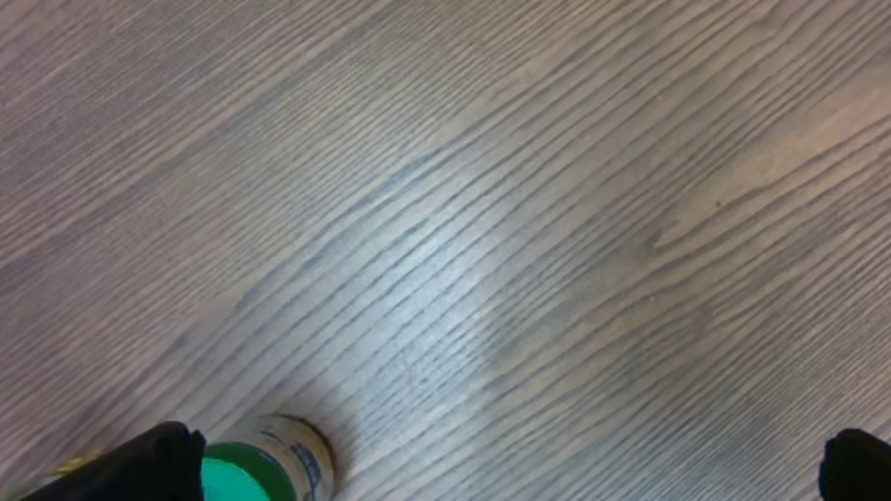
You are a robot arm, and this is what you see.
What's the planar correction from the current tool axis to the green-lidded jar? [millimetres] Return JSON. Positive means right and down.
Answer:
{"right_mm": -117, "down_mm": 139}
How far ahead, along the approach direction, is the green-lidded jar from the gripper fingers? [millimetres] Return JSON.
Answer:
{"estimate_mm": 135}
